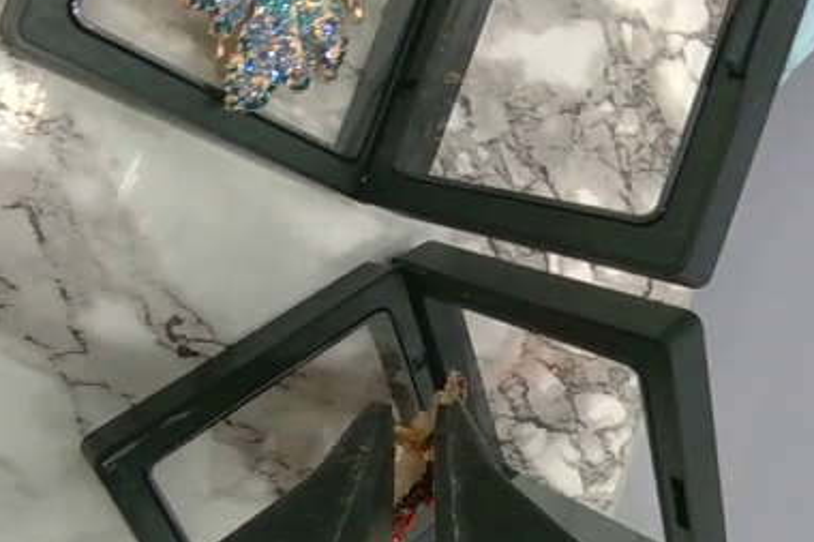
end effector tip to the open black case at (684, 440) distance - 5 cm.
